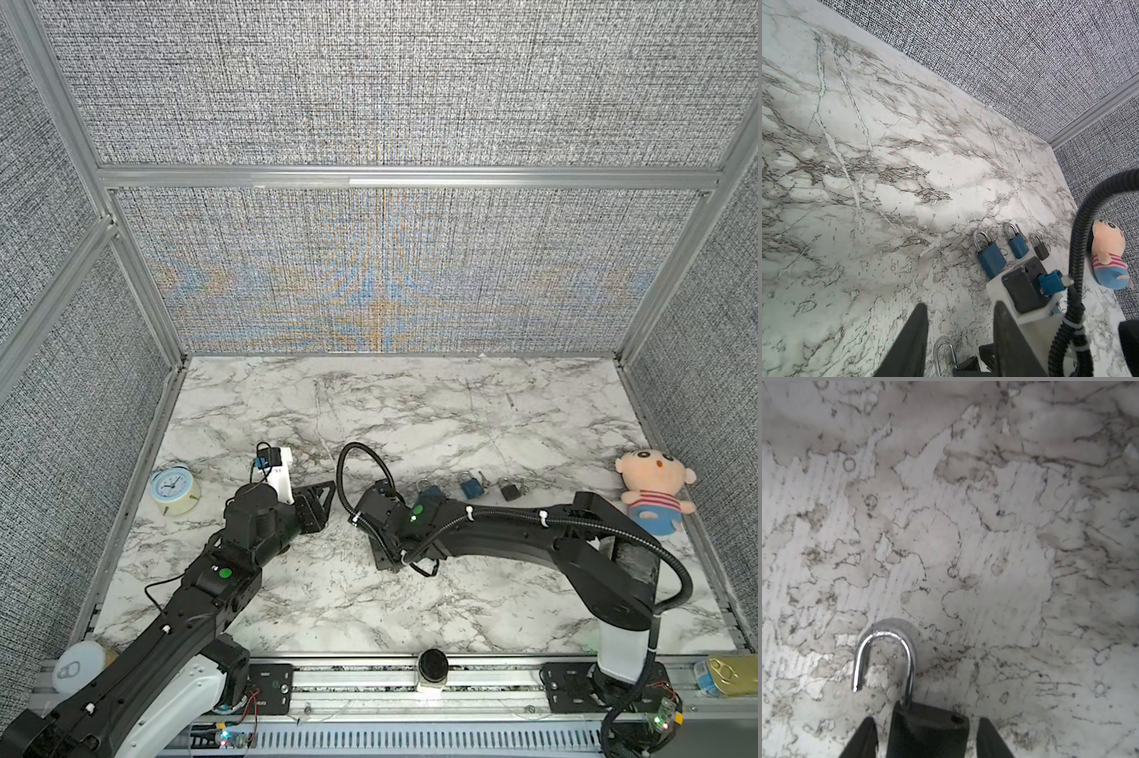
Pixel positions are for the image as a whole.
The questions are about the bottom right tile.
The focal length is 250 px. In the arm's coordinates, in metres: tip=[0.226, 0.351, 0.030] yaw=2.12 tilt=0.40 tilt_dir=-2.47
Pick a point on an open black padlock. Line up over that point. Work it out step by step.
Open black padlock: pixel (925, 748)
Going straight down, the gripper lands at: (926, 733)
Error right in the picture ~ 0.000 m
Error up in the picture ~ -0.006 m
Picture right, in the arm's axes = (cos(yaw), sin(yaw)) = (cos(2.12), sin(2.12)) = (-0.522, 0.853)
Picture up, in the arm's axes = (-sin(yaw), cos(yaw)) = (-0.853, -0.522)
Move = error right * picture right + error up * picture up = 0.000 * (-0.522, 0.853) + (-0.006) * (-0.853, -0.522) = (0.005, 0.003) m
Goal = tip + move = (0.226, 0.351) + (0.005, 0.003) = (0.231, 0.354) m
Distance to move = sqrt(0.005**2 + 0.003**2) = 0.006 m
Lined up before the move (within 0.02 m)? 0.006 < 0.02, so yes
